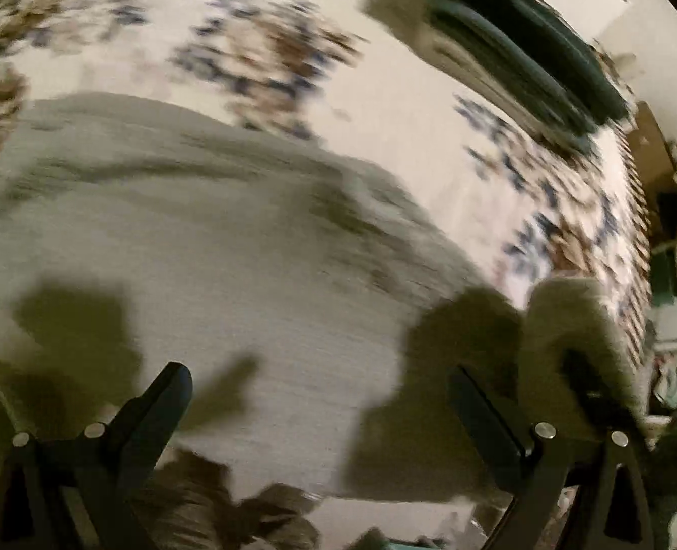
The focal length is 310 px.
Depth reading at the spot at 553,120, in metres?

0.306

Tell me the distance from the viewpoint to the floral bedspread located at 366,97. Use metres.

0.260

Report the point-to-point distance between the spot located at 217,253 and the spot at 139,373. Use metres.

0.102

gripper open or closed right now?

The gripper is open.

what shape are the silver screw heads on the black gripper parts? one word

Round

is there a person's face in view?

No, no face visible

